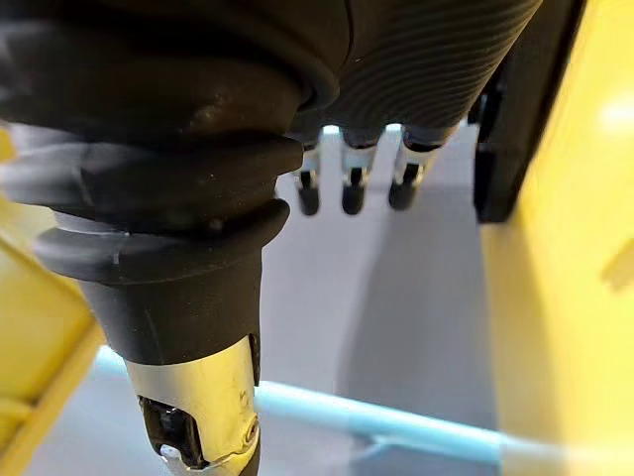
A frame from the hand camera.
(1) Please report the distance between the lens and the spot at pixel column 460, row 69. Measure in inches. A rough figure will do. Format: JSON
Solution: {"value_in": 3}
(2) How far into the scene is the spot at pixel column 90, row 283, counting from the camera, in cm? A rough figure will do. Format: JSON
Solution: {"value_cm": 6}
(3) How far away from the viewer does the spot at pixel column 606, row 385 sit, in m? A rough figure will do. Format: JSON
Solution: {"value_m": 0.10}
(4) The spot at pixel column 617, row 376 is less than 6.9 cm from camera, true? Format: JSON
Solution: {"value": false}
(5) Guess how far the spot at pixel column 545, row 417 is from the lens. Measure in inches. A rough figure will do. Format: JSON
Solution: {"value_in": 5}
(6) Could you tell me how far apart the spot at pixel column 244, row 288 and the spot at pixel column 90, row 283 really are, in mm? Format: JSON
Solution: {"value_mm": 33}
